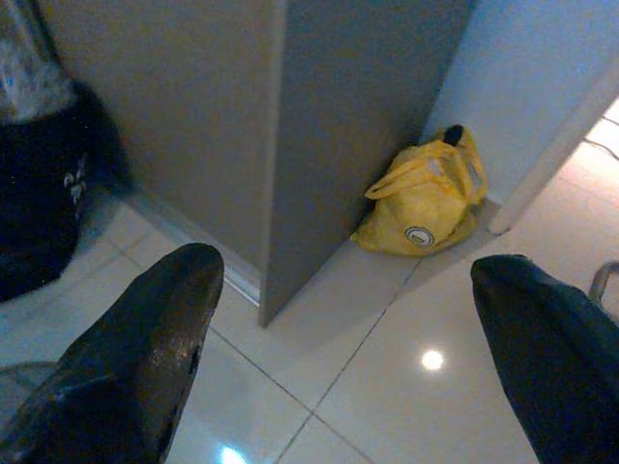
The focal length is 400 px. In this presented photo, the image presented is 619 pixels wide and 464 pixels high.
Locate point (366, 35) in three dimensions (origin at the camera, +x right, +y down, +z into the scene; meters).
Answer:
(0.064, -0.239, 0.477)

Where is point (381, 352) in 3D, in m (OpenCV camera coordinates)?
(0.141, 0.250, 0.815)

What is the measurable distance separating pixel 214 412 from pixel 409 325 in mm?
434

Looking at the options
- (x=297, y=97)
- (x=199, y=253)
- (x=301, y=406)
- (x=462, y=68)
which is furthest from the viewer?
(x=462, y=68)

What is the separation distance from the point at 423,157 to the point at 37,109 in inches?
29.21

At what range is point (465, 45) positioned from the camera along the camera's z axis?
0.849 m

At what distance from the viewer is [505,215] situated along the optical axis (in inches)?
39.74

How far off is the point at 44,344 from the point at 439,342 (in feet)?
2.577

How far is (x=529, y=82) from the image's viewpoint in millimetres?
819

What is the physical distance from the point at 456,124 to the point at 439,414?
2.140ft

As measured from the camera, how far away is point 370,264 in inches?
37.01

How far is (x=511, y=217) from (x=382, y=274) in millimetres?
380

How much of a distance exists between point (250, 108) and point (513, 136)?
0.684m

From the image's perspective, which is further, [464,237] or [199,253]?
[464,237]

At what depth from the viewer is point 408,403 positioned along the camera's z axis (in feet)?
2.486

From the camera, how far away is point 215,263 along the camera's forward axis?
0.097m

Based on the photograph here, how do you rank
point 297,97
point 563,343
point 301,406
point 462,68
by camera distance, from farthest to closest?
point 462,68
point 301,406
point 297,97
point 563,343

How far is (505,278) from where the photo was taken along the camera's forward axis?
0.087 meters

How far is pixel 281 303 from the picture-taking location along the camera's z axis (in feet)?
2.650

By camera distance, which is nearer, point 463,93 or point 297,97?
point 297,97

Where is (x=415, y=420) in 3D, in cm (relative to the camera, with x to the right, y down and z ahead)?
(19.2, 35.6, 73.9)

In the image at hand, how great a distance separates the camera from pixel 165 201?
891mm

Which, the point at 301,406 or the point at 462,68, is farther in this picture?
the point at 462,68
